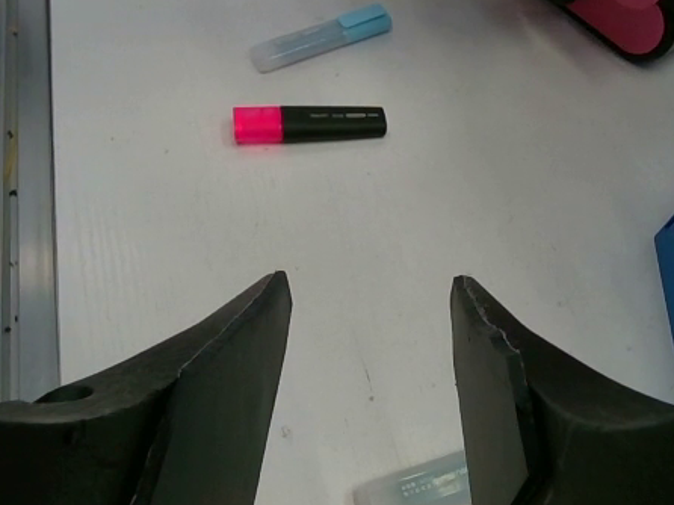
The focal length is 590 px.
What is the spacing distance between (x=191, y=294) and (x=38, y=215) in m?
0.114

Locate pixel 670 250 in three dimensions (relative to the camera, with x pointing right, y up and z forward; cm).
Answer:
(21.2, 0.1, 35.8)

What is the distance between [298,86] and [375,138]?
74 millimetres

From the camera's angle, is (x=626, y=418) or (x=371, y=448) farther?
(x=371, y=448)

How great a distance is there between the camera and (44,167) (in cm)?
40.0

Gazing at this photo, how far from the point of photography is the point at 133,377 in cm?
8.8

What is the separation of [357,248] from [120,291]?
14.0cm

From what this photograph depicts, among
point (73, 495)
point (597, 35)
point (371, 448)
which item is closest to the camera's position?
point (73, 495)

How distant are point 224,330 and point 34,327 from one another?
11.01 inches

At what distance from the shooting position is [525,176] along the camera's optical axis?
15.98 inches

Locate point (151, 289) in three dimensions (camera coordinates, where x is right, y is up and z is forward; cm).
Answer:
(-10.6, -2.1, 35.4)

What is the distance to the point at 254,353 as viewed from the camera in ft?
0.389

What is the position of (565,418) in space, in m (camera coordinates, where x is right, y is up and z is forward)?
(0.024, -0.018, 0.062)

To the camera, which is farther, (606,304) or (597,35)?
(597,35)

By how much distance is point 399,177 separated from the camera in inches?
15.79

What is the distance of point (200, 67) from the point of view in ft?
1.465

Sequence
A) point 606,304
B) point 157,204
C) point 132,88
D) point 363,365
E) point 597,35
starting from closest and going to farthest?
1. point 363,365
2. point 606,304
3. point 157,204
4. point 132,88
5. point 597,35

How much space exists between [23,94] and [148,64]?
89 millimetres

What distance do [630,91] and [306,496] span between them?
388mm

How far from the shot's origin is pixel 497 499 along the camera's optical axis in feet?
0.288

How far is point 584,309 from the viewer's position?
13.93 inches

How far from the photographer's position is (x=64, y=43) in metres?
0.454
